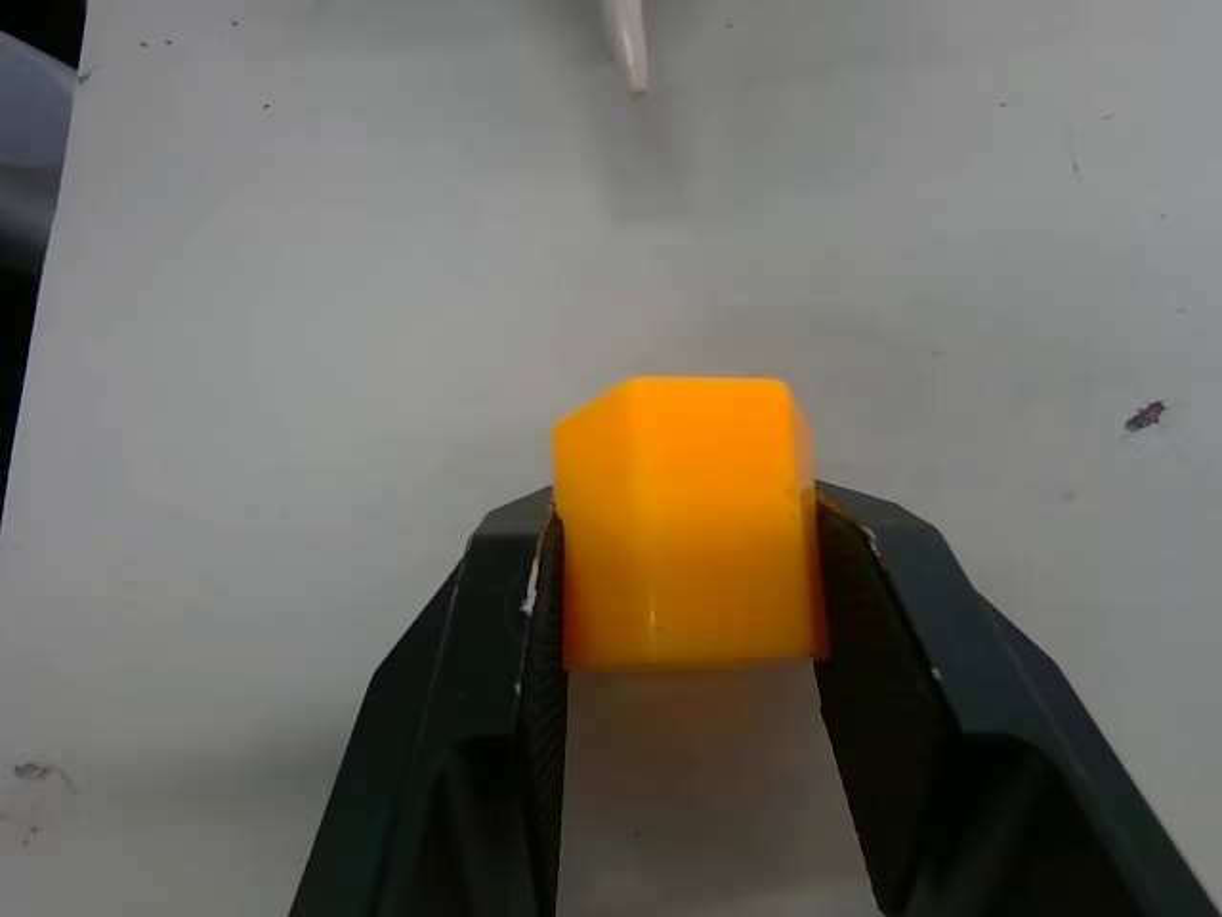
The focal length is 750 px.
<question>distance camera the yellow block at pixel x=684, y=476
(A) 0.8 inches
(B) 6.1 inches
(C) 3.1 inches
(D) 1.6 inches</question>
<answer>C</answer>
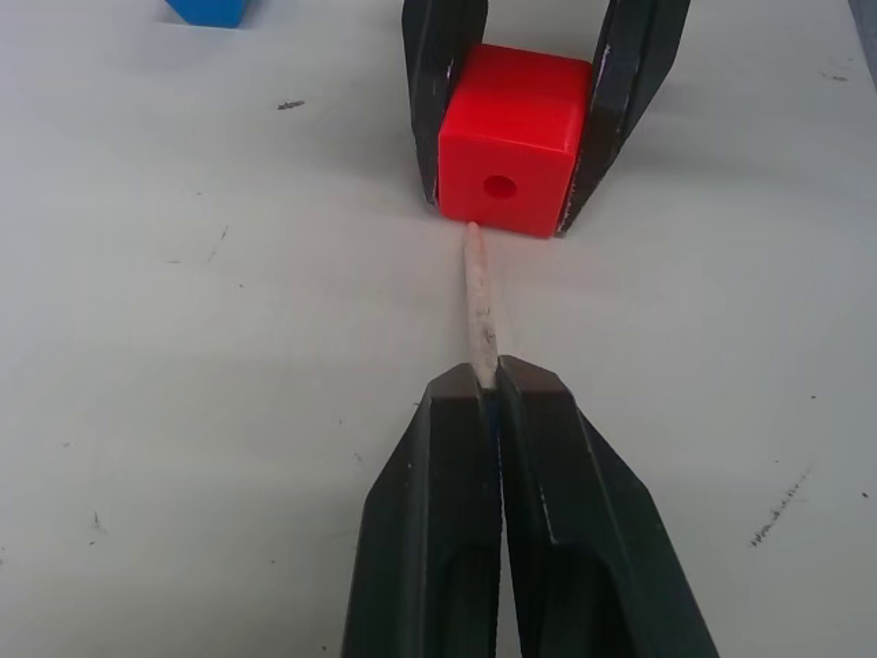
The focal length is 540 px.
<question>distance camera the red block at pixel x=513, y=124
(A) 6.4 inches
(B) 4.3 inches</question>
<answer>B</answer>
